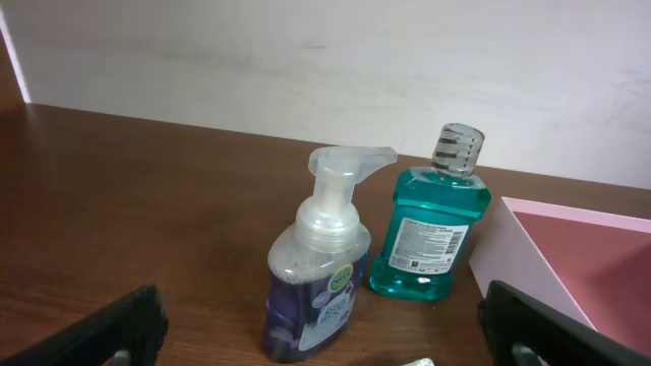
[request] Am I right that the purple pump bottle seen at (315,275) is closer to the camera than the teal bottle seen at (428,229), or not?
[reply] Yes.
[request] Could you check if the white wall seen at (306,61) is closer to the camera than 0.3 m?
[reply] No.
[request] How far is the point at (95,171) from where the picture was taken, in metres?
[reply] 0.447
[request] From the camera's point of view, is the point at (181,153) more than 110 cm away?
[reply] No.
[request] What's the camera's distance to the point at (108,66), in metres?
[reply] 0.573
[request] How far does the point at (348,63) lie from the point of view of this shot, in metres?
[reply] 0.550
